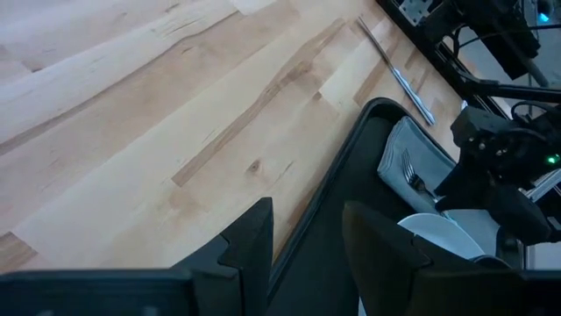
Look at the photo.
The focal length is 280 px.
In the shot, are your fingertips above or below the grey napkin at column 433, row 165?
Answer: The fingertips appear below the grey napkin at column 433, row 165 in the shot.
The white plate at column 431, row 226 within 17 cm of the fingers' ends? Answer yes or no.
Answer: No
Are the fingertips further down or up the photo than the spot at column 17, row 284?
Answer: The fingertips are further up in the photo.
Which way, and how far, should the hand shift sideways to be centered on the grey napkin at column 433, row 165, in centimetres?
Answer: Close to 21.5 cm to the right.
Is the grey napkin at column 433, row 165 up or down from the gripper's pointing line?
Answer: Shift down.
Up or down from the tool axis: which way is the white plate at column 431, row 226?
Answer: Go down.
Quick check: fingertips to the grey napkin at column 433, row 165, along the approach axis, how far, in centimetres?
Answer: About 30.1 cm, forward only.
